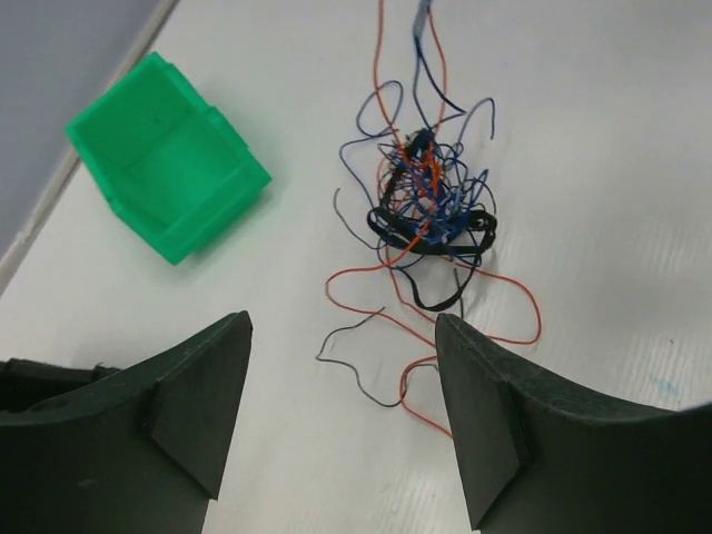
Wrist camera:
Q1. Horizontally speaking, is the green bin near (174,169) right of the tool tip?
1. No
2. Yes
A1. 1

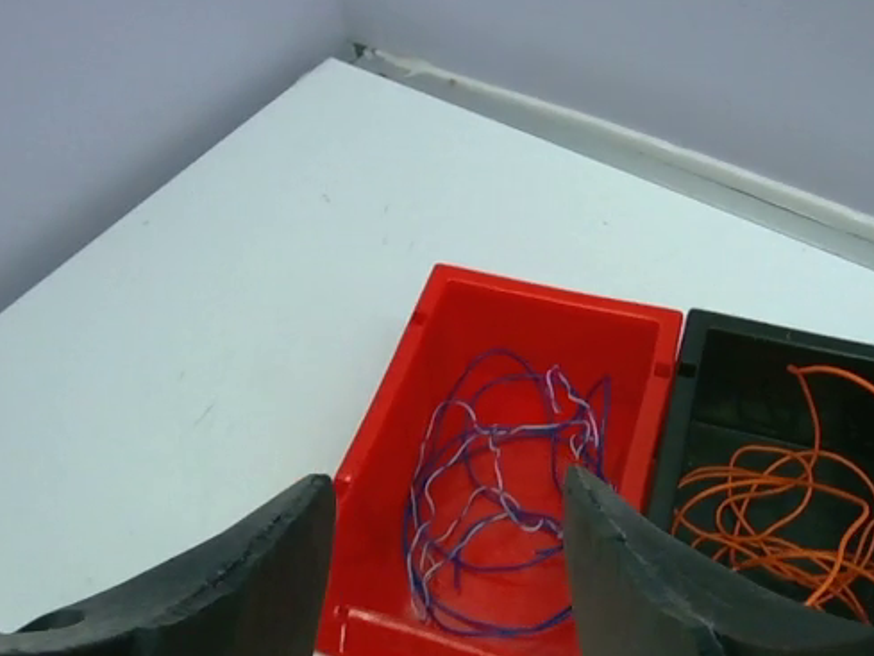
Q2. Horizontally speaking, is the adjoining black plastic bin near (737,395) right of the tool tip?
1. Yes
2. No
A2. 1

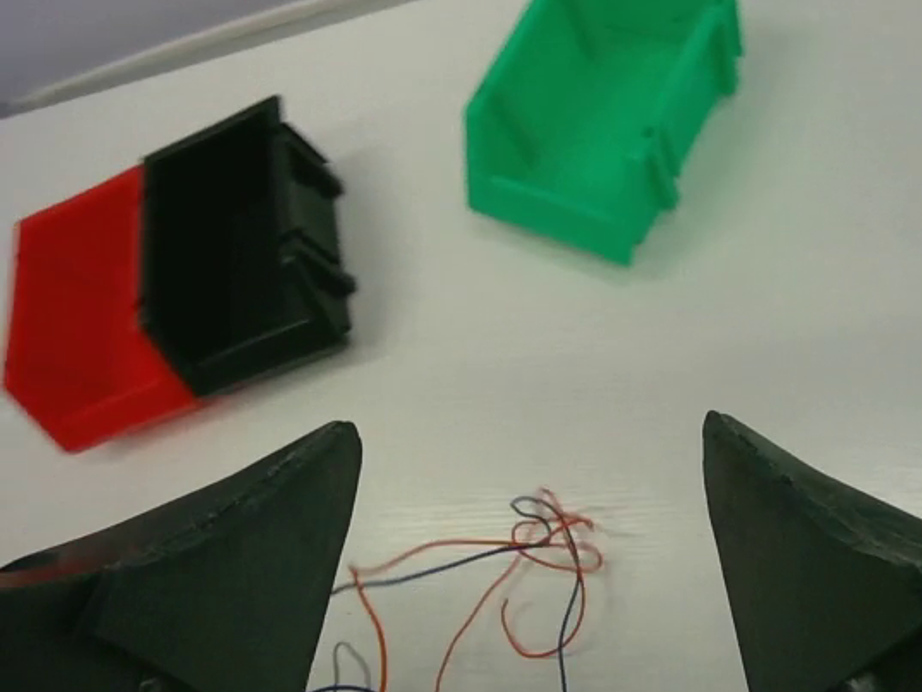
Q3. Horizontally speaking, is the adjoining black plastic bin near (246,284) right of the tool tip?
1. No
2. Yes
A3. 1

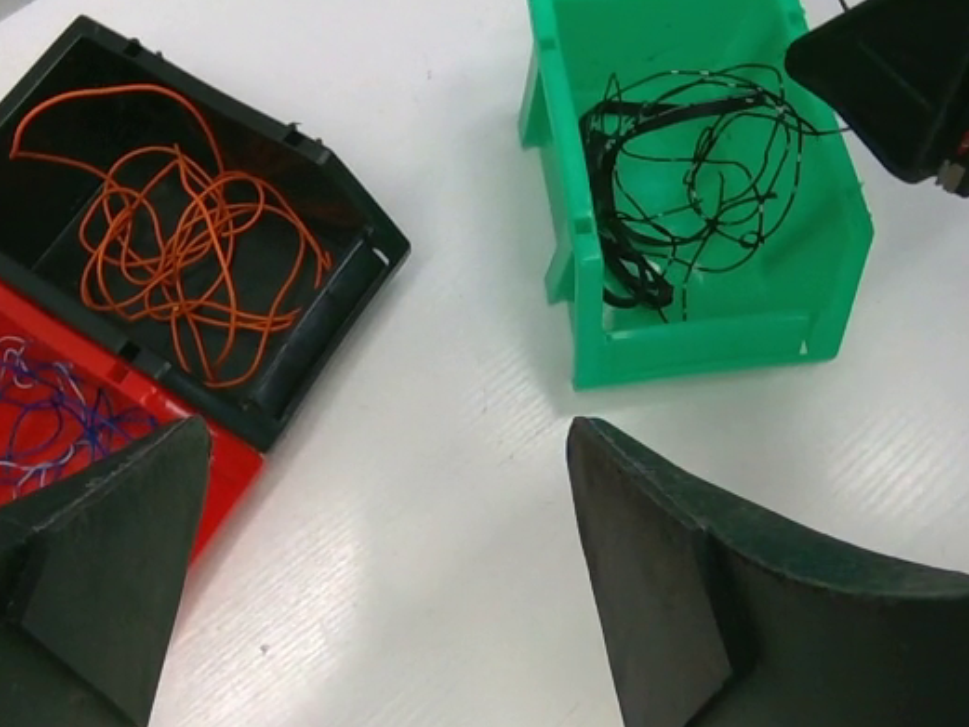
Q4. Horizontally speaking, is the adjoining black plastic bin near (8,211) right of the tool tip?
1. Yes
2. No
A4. 2

